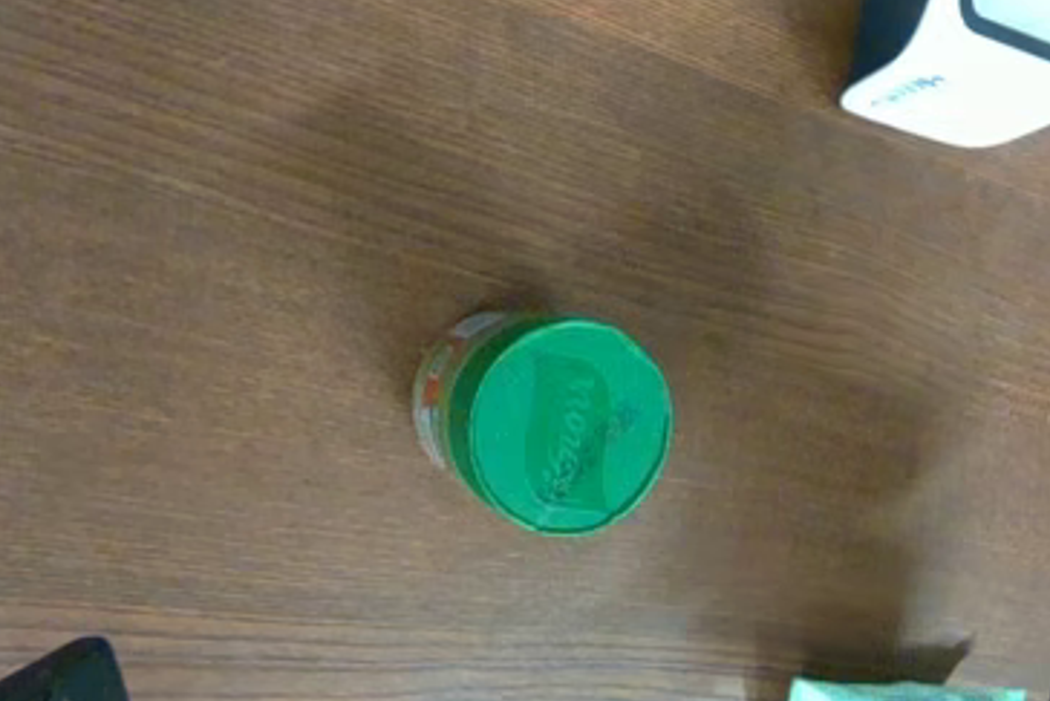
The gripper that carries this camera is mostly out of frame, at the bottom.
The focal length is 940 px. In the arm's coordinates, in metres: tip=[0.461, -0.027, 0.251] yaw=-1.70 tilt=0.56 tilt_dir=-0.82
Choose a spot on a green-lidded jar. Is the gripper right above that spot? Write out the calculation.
Green-lidded jar: pixel (540, 385)
Going straight down, the gripper lands at: (324, 423)
Gap right in the picture ≈ 0.054 m
Gap up in the picture ≈ 0.018 m
Picture right, in the arm's axes = (cos(yaw), sin(yaw)) = (cos(-1.70), sin(-1.70)) = (-0.129, -0.992)
Picture up, in the arm's axes = (-sin(yaw), cos(yaw)) = (0.992, -0.129)
Move = gap right × picture right + gap up × picture up = 0.054 × (-0.129, -0.992) + 0.018 × (0.992, -0.129) = (0.011, -0.056) m
New position = tip + move = (0.461, -0.027) + (0.011, -0.056) = (0.472, -0.083) m
Length of the move = √(0.011² + (-0.056)²) = 0.057 m
Lined up (within 0.02 m)? 0.057 ≥ 0.02, so no
